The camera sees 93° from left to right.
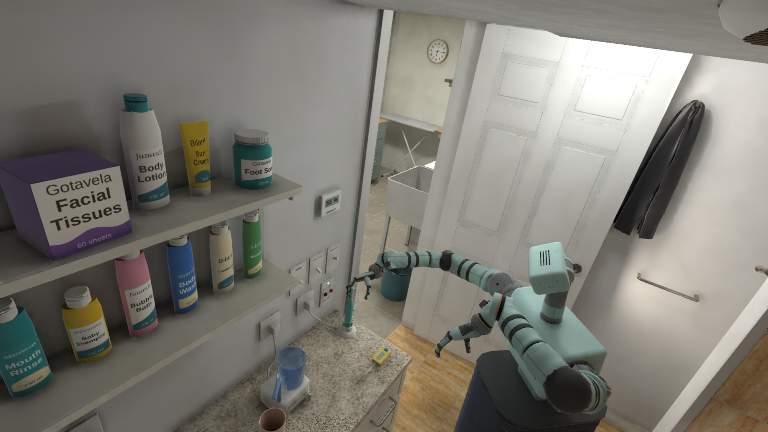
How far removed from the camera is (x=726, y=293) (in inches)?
68.28

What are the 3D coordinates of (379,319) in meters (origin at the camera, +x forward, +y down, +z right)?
(2.772, 0.785, -0.034)

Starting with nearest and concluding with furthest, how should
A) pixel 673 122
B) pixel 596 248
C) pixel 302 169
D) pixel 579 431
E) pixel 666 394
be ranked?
pixel 302 169, pixel 579 431, pixel 673 122, pixel 596 248, pixel 666 394

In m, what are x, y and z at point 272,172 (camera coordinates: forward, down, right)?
(0.933, -0.111, -0.284)

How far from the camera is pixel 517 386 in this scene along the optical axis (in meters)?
1.327

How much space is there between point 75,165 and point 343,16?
740 millimetres

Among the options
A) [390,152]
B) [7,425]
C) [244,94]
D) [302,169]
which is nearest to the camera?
[7,425]

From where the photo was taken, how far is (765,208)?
1.569 m

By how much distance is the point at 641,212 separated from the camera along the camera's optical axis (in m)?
1.729

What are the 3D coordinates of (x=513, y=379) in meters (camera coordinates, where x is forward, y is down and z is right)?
(1.353, 0.605, 0.479)

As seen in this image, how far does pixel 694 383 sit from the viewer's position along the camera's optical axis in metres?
1.368

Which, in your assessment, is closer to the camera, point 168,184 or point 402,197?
point 168,184

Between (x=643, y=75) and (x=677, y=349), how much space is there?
4.664 feet

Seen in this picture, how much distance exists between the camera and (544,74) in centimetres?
172.9

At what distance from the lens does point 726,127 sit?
5.120ft

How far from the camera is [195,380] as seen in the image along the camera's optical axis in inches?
40.56

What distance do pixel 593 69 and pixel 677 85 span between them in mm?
324

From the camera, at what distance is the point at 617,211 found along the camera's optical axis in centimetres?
177.0

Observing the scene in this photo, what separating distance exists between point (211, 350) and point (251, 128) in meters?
0.638

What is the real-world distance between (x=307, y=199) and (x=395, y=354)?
0.686m

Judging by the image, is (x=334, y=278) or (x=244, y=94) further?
(x=334, y=278)

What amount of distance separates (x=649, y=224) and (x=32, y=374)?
2.173 metres

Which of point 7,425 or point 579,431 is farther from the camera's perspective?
point 579,431
